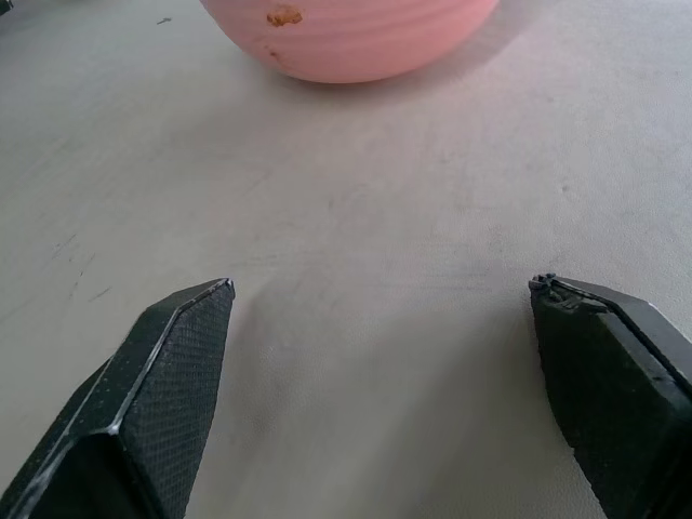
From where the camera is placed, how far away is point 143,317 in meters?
0.07

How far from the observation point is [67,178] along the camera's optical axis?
6.57 inches

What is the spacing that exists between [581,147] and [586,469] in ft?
0.30

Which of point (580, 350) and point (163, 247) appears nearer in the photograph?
point (580, 350)

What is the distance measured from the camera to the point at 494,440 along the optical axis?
0.281 feet

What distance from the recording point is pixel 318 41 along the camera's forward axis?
0.13 meters

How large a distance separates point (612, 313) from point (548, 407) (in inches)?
1.07

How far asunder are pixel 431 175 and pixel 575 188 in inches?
1.56

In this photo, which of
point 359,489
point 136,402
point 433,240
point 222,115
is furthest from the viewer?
point 222,115

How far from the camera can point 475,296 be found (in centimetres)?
10.5

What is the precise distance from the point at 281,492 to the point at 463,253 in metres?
0.07

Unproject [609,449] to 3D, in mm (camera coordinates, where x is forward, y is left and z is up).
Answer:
(67, -43, -30)

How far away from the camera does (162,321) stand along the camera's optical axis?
2.82 inches

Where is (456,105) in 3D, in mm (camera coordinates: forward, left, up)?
(145, -39, 52)

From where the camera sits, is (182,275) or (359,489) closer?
(359,489)

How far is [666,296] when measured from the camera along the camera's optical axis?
0.10 metres

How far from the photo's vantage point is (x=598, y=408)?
7.0 centimetres

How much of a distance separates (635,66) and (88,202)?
19.5cm

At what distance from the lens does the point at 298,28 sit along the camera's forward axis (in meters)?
0.13

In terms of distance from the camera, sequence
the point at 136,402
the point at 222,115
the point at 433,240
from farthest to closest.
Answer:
the point at 222,115
the point at 433,240
the point at 136,402

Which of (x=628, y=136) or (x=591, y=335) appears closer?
(x=591, y=335)

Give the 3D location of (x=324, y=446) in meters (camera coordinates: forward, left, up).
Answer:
(0.091, 0.004, -0.040)

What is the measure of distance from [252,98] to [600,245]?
0.13m
